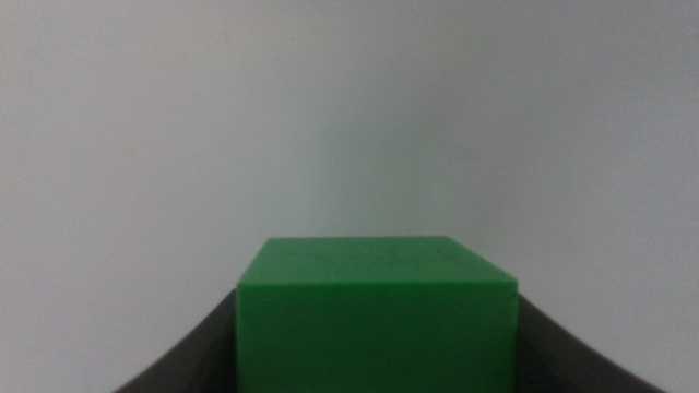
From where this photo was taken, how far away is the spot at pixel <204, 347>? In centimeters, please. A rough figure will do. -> About 9 centimeters
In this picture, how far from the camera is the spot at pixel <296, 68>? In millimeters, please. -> About 166 millimeters
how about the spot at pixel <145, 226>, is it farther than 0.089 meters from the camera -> Yes
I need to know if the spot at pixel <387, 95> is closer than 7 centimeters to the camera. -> No
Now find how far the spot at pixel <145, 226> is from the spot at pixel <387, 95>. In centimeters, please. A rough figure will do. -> About 9 centimeters
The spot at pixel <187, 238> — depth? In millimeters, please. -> About 166 millimeters
